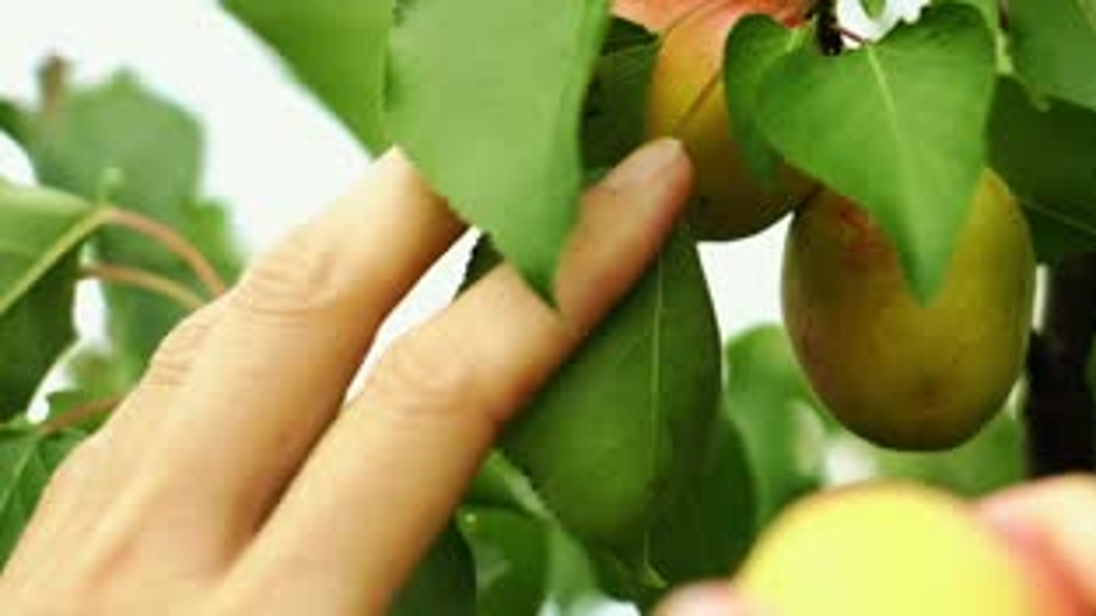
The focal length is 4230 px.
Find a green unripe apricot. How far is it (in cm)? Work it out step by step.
Position in the image: (901, 334)
Opposite edges: (786, 299), (1027, 341)
Size in pixels = √((1027 − 786)² + (341 − 299)²) = 245 px
Actual size ≈ 4.5 cm
Depth = focal length × actual size ÷ size in pixels = 4230 × 4.5 ÷ 245 = 77.7 cm
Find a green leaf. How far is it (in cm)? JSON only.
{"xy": [512, 50], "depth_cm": 68.9}
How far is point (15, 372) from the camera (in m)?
0.888
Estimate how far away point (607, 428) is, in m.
0.728
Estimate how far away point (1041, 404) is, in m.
0.979
